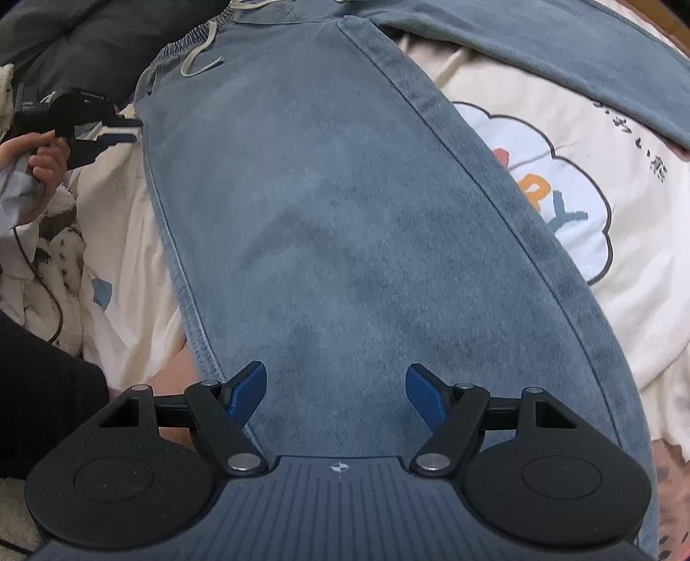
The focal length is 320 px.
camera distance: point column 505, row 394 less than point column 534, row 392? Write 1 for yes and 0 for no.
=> 0
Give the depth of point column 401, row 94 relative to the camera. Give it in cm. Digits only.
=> 22.1
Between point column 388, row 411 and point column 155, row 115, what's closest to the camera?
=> point column 388, row 411
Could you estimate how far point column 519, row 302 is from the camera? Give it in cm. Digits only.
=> 17.3
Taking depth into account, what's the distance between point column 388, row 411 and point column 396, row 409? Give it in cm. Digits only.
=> 0.5
